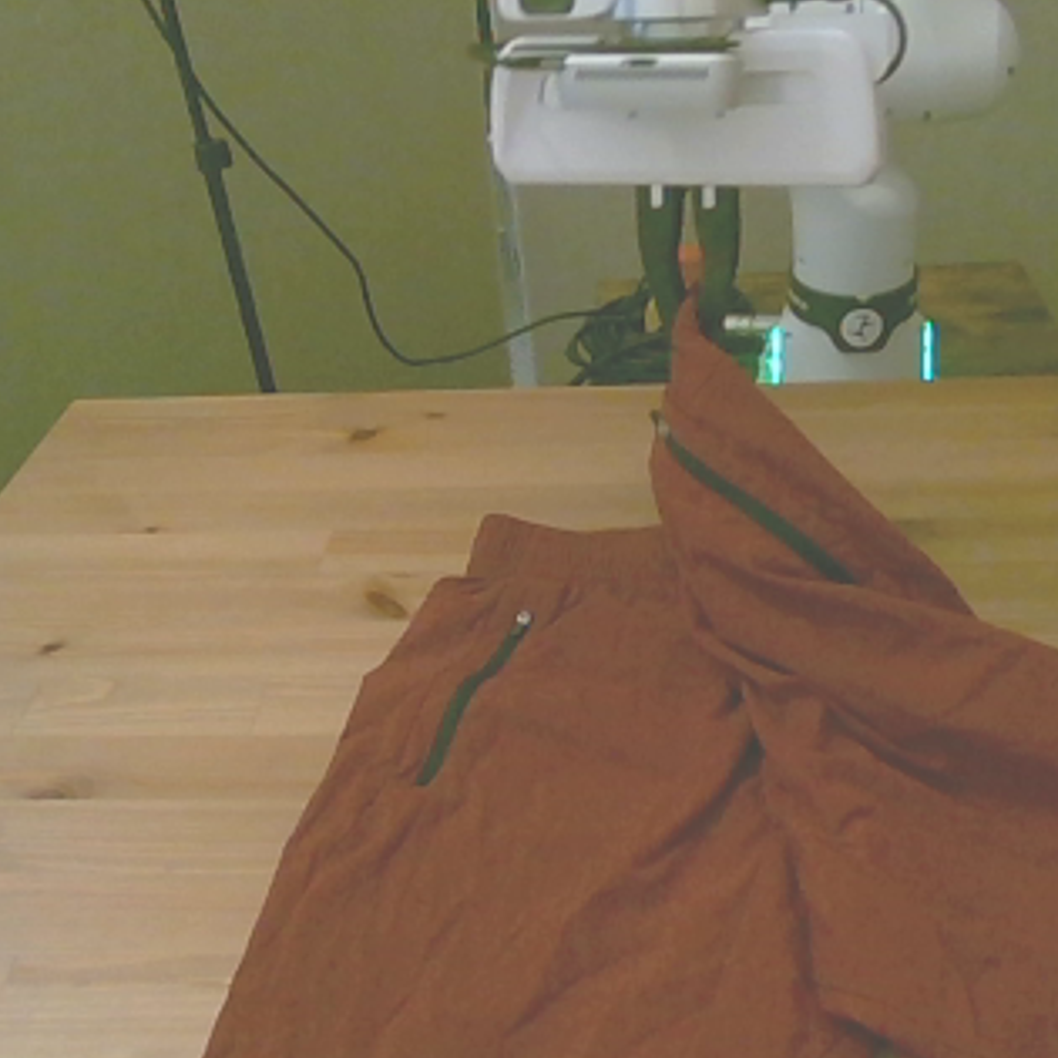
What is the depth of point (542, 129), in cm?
66.3
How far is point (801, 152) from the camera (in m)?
0.631
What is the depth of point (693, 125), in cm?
64.1
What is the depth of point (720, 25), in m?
0.621
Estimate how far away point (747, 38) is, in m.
0.619
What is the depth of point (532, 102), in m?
0.660
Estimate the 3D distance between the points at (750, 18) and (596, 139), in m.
0.095
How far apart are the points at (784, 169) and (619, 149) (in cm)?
8.4
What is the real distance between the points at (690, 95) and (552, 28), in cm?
7.4
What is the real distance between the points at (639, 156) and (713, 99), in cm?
4.7
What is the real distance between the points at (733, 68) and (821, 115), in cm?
4.8
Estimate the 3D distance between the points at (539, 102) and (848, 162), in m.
0.159
